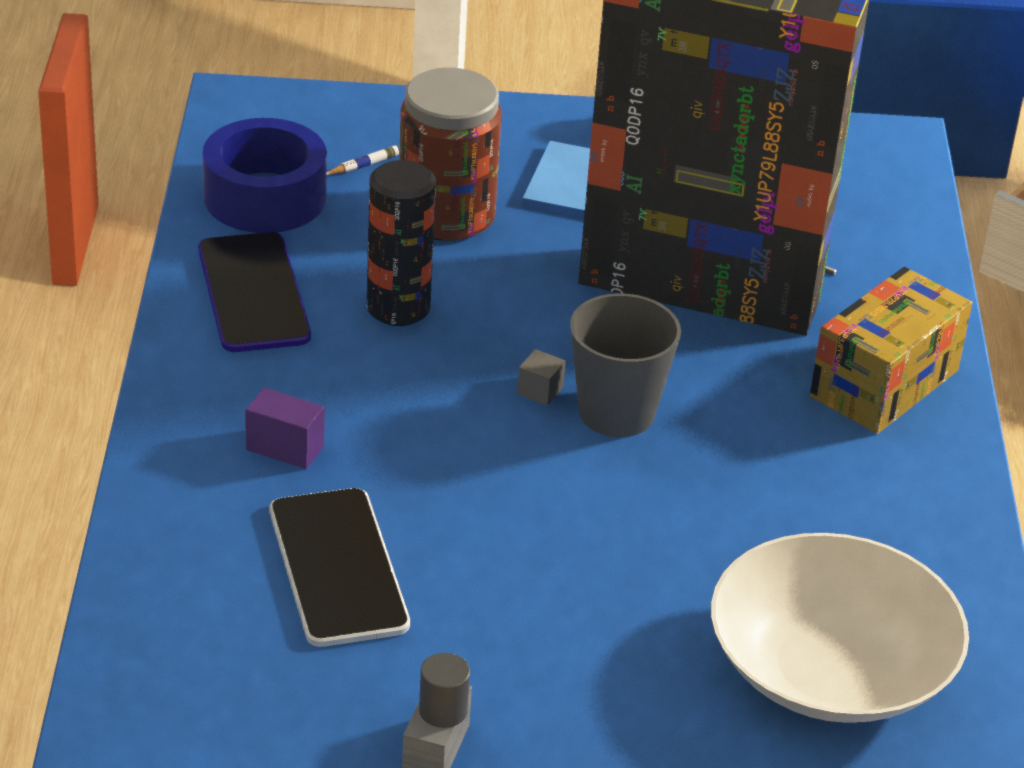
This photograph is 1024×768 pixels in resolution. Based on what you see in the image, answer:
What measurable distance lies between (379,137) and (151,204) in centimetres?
132.1

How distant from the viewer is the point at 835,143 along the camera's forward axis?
2013mm

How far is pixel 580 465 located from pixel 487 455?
0.07m

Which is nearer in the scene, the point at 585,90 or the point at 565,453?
the point at 565,453

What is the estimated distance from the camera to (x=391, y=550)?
1903 mm

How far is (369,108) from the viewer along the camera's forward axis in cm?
236.5

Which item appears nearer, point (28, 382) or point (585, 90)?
point (28, 382)

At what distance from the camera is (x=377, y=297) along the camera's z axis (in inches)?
82.60

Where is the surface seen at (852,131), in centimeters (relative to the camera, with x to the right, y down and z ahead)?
(31.6, -23.4, 238.0)

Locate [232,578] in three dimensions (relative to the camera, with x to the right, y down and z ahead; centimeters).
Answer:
(-20.4, 14.2, 187.0)

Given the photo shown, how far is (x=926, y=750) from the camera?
5.824 feet

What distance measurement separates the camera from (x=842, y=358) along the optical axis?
2.03 metres

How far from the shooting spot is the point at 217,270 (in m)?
2.15

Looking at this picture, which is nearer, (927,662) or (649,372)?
(927,662)

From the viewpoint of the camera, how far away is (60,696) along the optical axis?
1770 mm

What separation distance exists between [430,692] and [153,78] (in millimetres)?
2299

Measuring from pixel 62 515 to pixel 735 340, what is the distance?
1.22 metres
